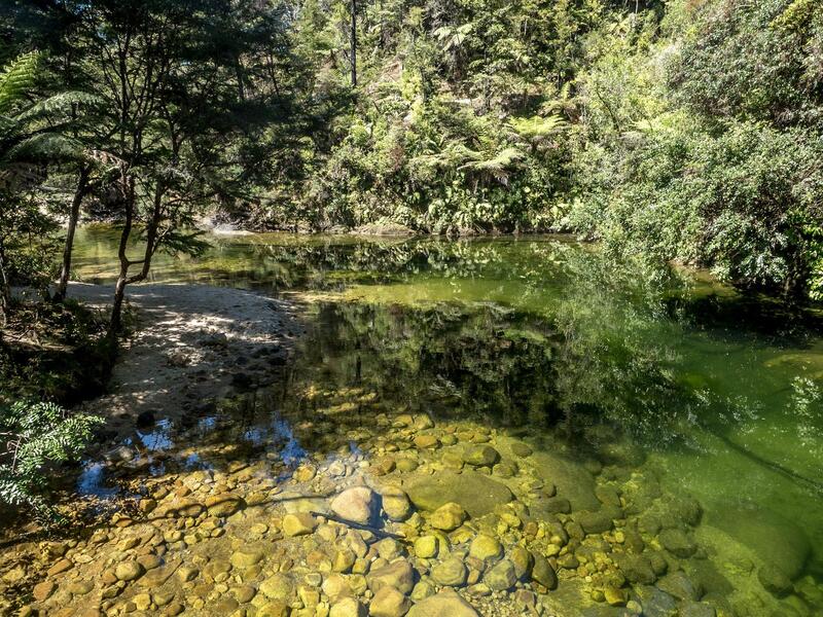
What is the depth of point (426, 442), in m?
6.14
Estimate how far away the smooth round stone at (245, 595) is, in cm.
375.0
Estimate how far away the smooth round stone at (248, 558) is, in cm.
409.4
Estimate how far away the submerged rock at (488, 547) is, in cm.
433.2
